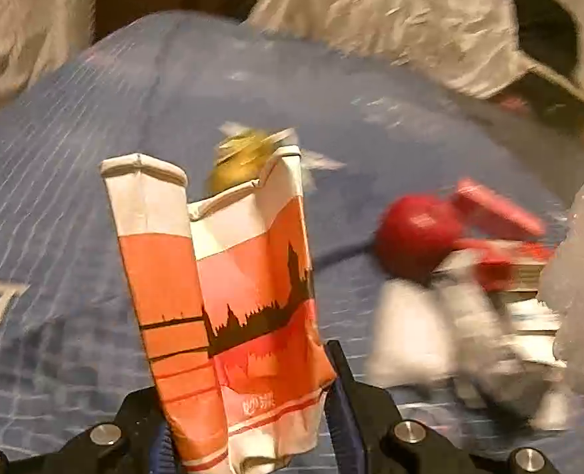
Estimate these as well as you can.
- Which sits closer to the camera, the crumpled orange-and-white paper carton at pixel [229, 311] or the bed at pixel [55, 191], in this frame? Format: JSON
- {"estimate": "crumpled orange-and-white paper carton"}
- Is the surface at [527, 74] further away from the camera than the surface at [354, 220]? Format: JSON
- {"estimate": true}
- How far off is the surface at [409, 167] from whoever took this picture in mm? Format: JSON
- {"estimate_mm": 542}
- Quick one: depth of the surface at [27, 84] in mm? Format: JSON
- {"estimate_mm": 1007}
